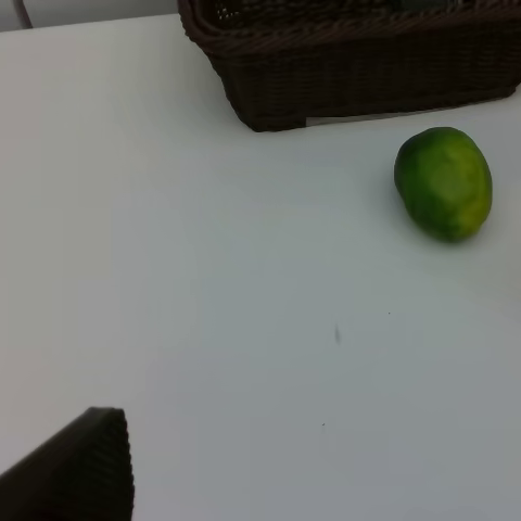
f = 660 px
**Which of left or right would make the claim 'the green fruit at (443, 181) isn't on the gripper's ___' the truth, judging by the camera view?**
left

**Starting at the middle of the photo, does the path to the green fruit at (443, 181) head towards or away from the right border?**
towards

